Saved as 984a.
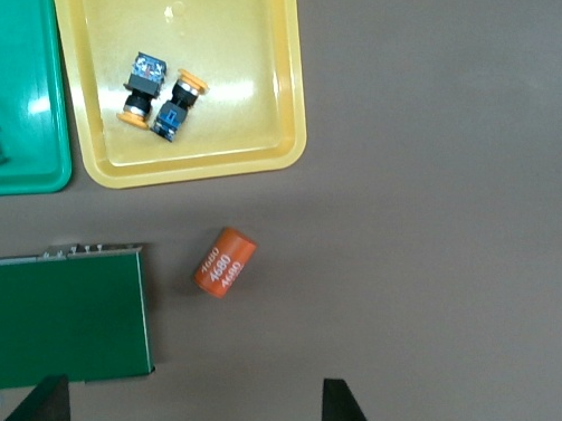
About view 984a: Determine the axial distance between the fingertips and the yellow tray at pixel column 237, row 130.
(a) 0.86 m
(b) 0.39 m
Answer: b
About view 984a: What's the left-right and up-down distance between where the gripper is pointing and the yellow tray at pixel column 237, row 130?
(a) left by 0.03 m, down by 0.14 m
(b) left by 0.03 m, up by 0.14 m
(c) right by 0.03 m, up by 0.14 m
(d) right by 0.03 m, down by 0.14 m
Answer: c
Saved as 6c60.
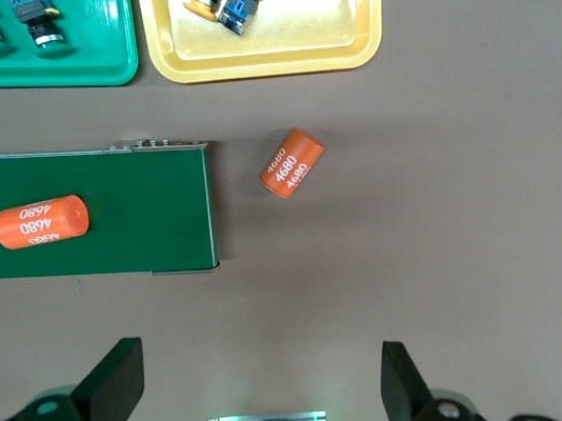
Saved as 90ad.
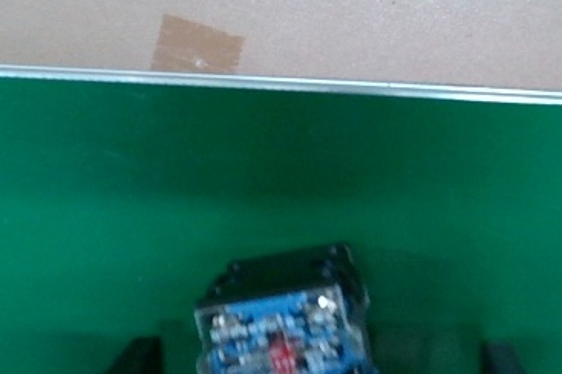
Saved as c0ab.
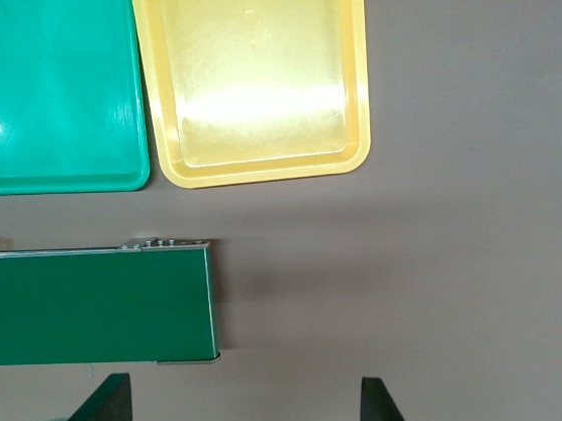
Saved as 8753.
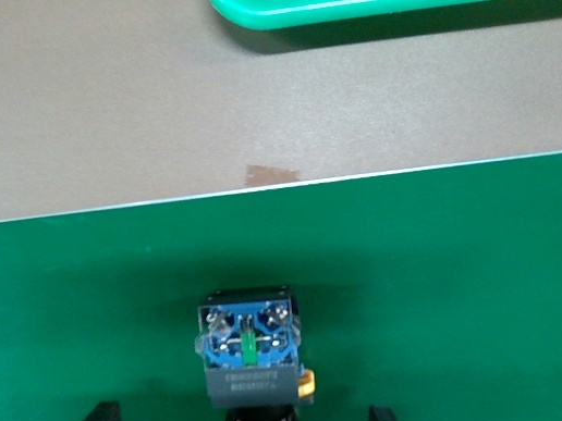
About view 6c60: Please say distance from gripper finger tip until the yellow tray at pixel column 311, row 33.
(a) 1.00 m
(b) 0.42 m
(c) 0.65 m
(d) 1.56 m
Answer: b
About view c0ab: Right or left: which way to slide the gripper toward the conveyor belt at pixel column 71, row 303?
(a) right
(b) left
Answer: b
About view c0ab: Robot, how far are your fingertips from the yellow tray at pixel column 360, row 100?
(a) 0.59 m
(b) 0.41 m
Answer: b
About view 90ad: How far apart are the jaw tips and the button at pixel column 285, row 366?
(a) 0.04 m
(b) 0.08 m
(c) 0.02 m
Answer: a
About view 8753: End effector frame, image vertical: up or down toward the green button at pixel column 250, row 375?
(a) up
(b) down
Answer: a
